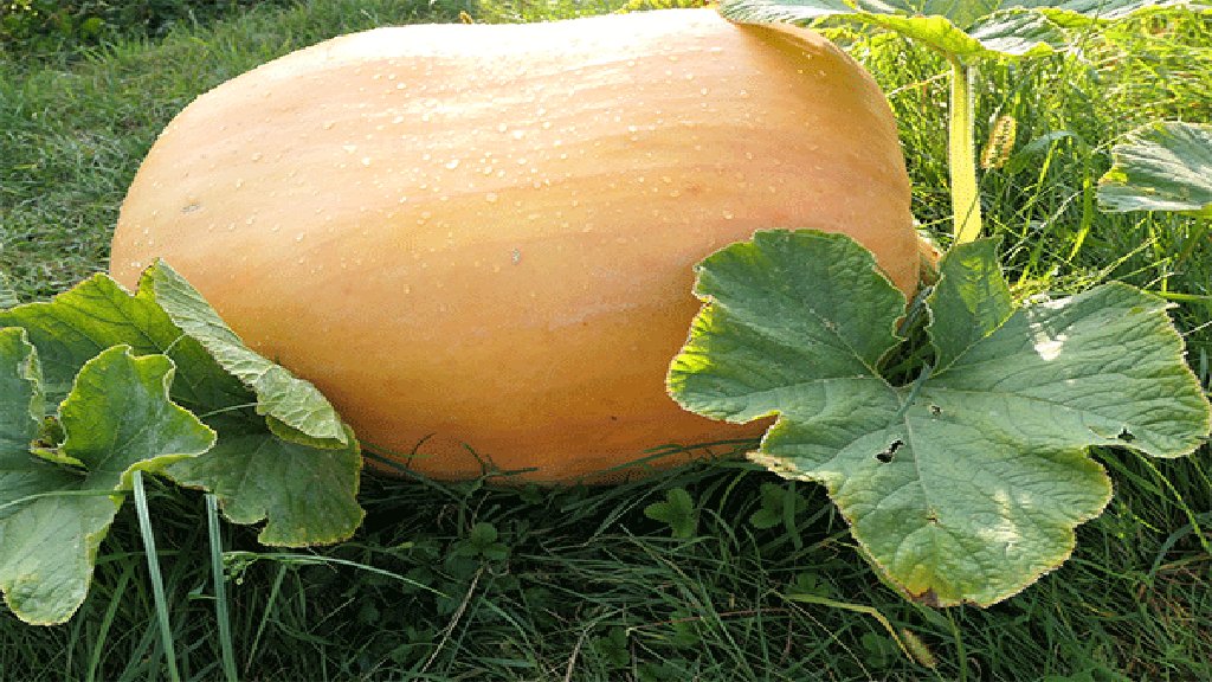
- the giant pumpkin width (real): 1 ft
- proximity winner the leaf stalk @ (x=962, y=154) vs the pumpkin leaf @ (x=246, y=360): the pumpkin leaf
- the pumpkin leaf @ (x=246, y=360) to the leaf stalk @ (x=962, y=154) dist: 2 ft
